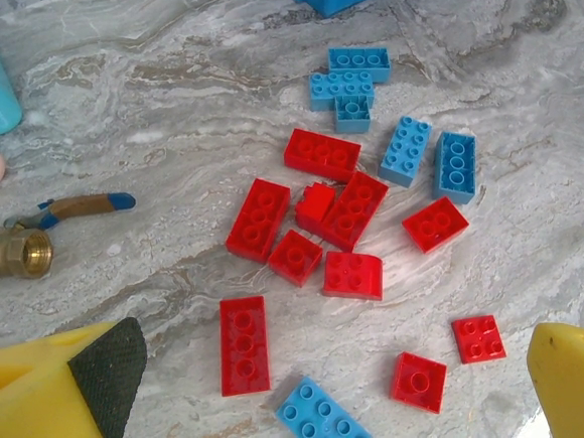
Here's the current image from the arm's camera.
The off-center distance of the small brass fitting at (25, 251) from the gripper centerline is twenty-three centimetres left.
Moving straight along its axis, the tool tip reaches the level of the red flat plastic bricks at (332, 207) after twenty-two centimetres.
